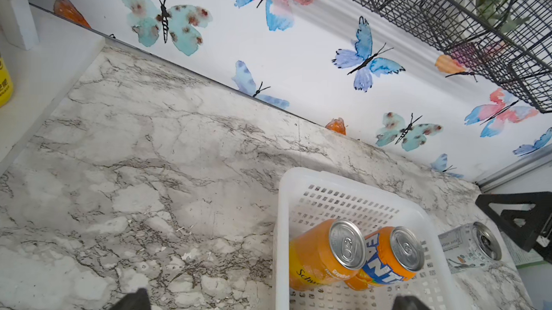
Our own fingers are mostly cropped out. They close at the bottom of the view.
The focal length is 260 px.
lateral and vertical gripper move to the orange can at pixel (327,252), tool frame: 6.2 centimetres right, then 12.4 centimetres down
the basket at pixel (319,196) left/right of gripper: right
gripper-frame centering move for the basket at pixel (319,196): 7.0 centimetres right, then 12.5 centimetres down
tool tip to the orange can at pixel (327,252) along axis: 14.7 centimetres
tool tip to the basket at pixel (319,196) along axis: 24.5 centimetres
